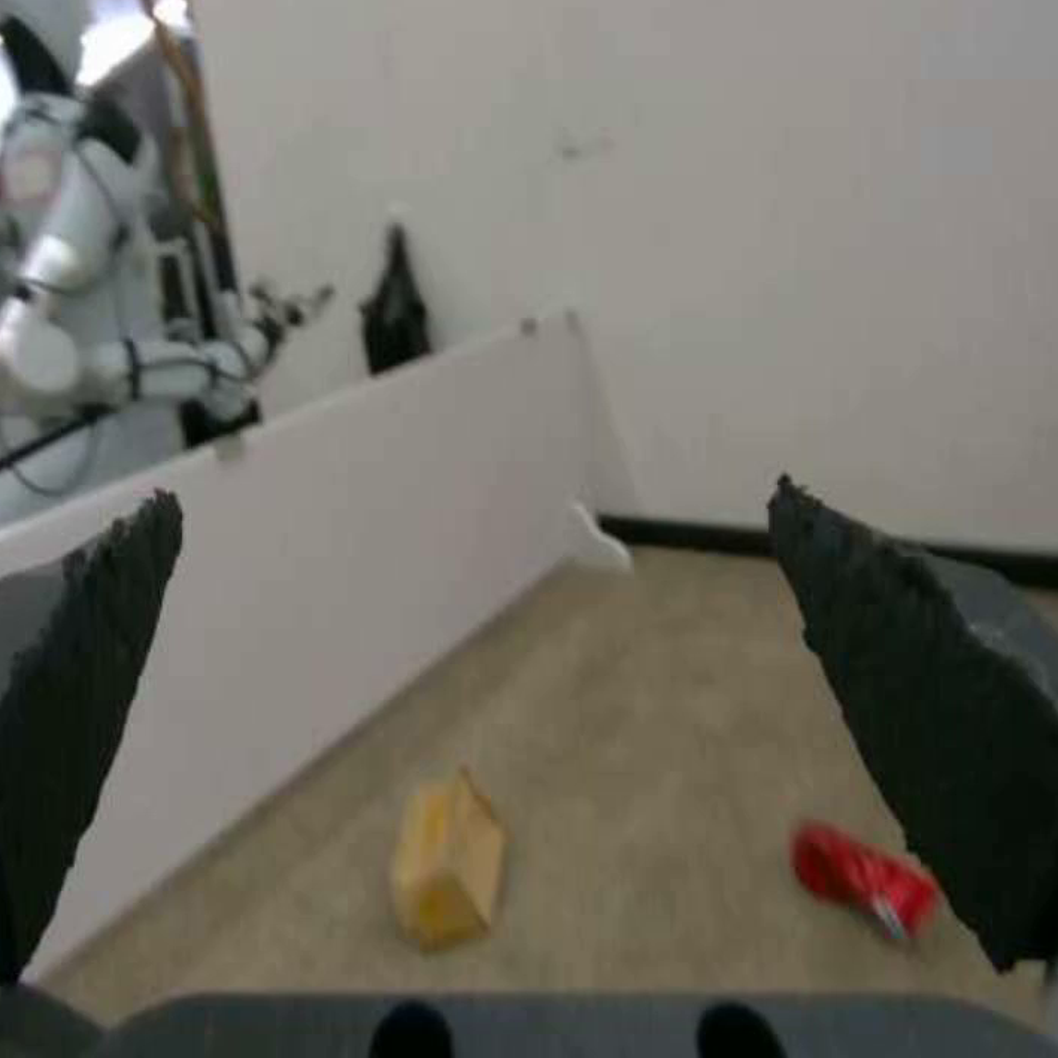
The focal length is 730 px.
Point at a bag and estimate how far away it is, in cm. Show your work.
Location: (448, 866)
Opposite edges: (394, 854), (504, 865)
Size in pixels = sqrt((504 - 394)^2 + (865 - 854)^2) = 111 px
Real size ≈ 13.1 cm
Distance = focal length * real size / size in pixels = 730 * 13.1 / 111 = 86.2 cm
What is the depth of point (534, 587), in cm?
147.9
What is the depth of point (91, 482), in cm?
122.0
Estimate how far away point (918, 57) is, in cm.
106.7
